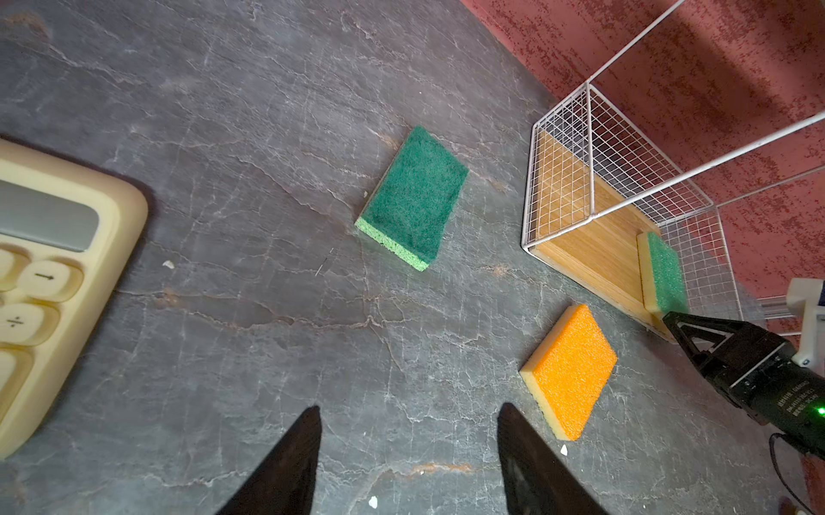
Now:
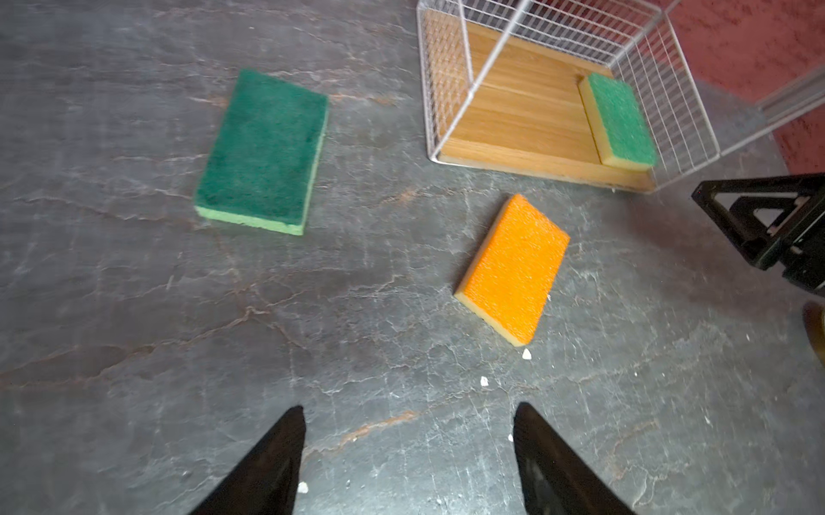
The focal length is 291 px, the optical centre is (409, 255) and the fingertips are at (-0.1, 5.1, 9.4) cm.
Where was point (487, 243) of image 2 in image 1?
[555, 337]
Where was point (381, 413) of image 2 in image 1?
[446, 457]
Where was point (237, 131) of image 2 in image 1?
[404, 172]
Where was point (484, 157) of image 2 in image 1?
[564, 263]
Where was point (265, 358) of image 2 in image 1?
[371, 367]
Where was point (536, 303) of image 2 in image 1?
[586, 406]
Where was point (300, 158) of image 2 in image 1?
[441, 210]
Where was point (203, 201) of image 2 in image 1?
[370, 216]
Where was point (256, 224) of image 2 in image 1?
[392, 249]
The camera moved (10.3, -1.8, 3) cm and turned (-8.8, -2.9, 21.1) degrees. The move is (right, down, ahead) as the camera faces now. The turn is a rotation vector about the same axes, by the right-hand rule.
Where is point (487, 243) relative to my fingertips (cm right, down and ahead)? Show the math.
Match in image 1: (555, 337)
Lens distortion: small
With the camera's turn undone = (555, 337) rotated by (8.8, 2.9, -21.1) degrees = (583, 232)
Disparity in x = 583 − 487 = 96 px
Pixels from centre = 583 − 409 = 174 px
Depth = (focal length × move right − pixels from centre × move ahead) ÷ disparity = (291 × 10.3 − 174 × 3) ÷ 96 = (2997.3 − 522) ÷ 96 = 2475.3 ÷ 96 = 25.8 cm
Right of the camera = (x − centre x) × depth ÷ focal length = (487 − 409) × 25.8 ÷ 291 = 6.9 cm
Down from the camera = (y − centre y) × depth ÷ focal length = (243 − 255) × 25.8 ÷ 291 = -1.1 cm
Offset = (right, down, depth) − fingertips = (6.9, -1.1, 25.8) − (-0.1, 5.1, 9.4) = (7.0, -6.2, 16.4) cm
Would the fingertips close on that exact spot? no
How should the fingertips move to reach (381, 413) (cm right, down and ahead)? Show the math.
Match in image 1: (446, 457)
Lens distortion: small
With the camera's turn undone = (446, 457) rotated by (8.8, 2.9, -21.1) degrees = (515, 373)
Disparity in x = 515 − 381 = 134 px
Pixels from centre = 515 − 409 = 106 px
Depth = (focal length × move right − pixels from centre × move ahead) ÷ disparity = (291 × 10.3 − 106 × 3) ÷ 134 = (2997.3 − 318) ÷ 134 = 2679.3 ÷ 134 = 20.0 cm
Right of the camera ≈ -1.9 cm
Down from the camera ≈ 10.2 cm
Offset = (right, down, depth) − fingertips = (-1.9, 10.2, 20.0) − (-0.1, 5.1, 9.4) = (-1.8, 5.1, 10.6) cm
Would the fingertips close on that exact spot? no
